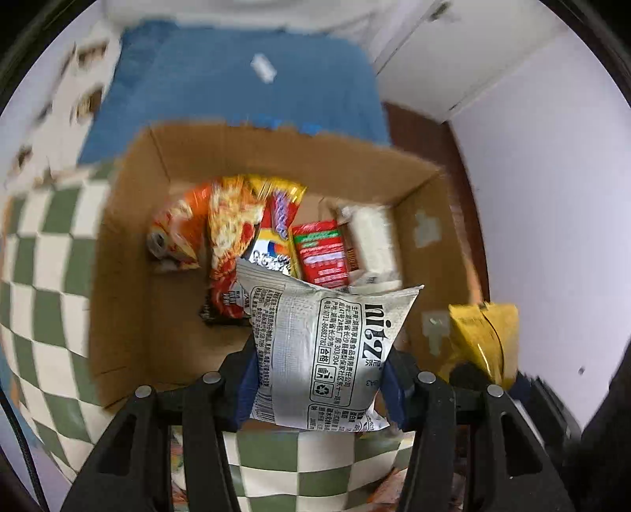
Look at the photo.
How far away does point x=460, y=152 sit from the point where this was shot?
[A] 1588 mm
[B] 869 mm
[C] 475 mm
A

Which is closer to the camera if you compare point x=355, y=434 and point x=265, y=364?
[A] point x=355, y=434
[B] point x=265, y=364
B

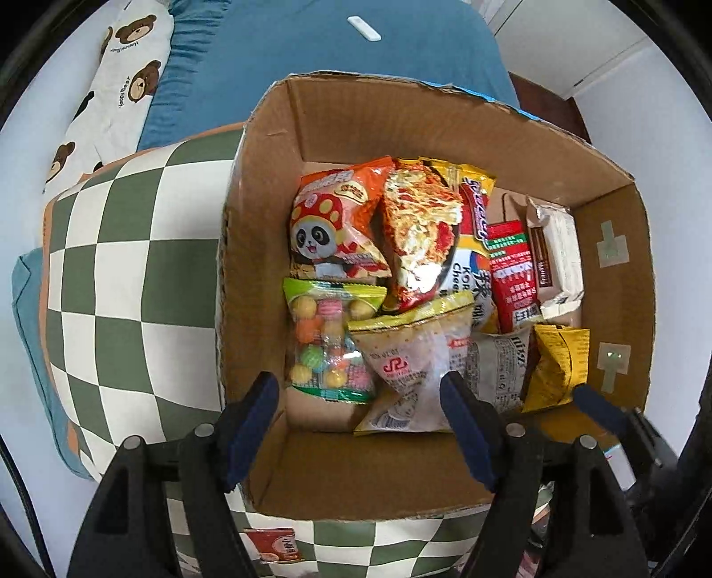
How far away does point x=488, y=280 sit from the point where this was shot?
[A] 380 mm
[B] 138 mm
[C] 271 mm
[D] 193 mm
D

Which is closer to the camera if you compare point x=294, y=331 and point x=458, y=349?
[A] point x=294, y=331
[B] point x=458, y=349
B

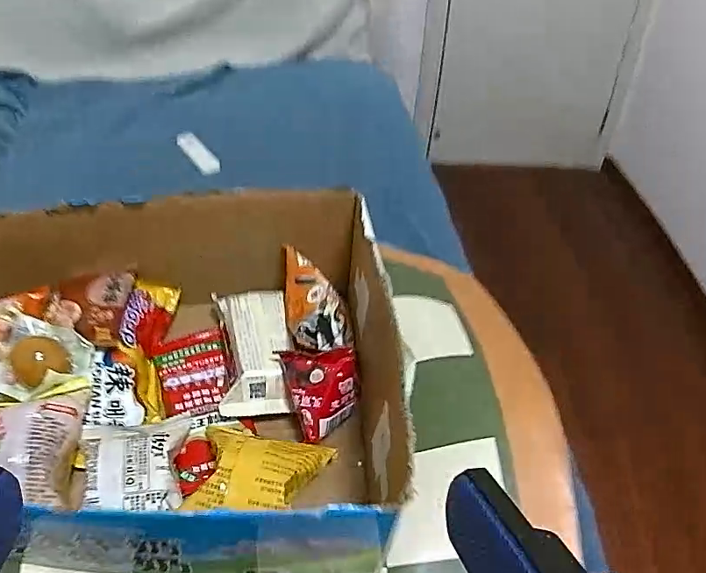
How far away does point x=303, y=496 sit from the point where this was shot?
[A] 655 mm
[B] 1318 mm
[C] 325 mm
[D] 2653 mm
C

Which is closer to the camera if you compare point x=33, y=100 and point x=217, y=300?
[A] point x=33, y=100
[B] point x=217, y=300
B

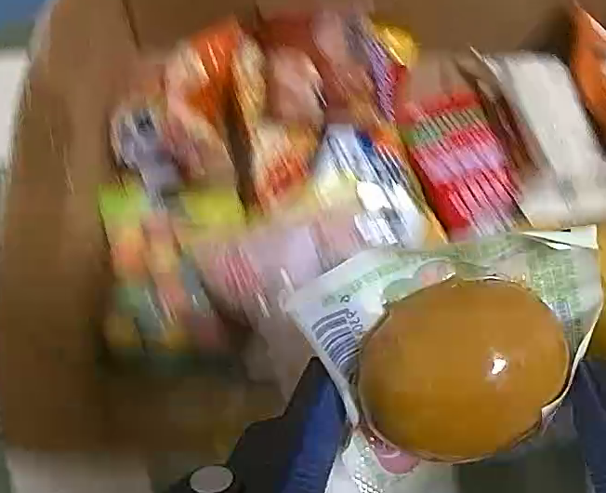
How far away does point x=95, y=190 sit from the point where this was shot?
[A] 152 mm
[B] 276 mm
B

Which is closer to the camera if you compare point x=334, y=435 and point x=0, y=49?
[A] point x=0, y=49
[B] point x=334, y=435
B

